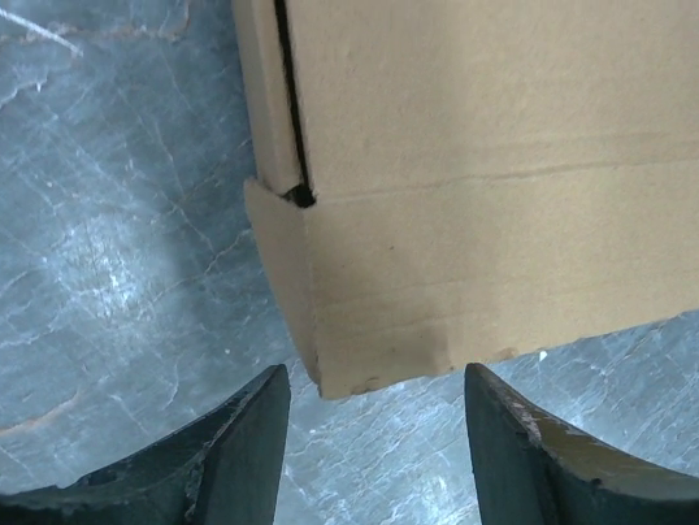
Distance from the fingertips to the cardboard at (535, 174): 0.075 m.
